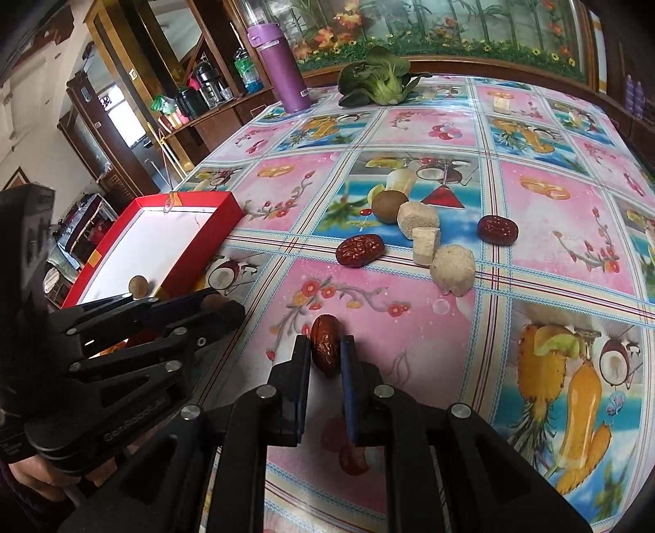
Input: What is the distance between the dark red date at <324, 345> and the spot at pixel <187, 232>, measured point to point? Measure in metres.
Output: Roughly 0.220 metres.
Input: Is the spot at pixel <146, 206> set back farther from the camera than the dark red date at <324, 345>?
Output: Yes.
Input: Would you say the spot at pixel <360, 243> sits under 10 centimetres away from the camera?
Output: No.
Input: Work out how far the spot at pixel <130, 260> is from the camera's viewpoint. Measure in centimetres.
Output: I'd say 26.0 centimetres.
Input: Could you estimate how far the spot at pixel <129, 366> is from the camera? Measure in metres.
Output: Its depth is about 0.080 metres.
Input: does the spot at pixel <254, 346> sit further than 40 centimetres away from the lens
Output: No.
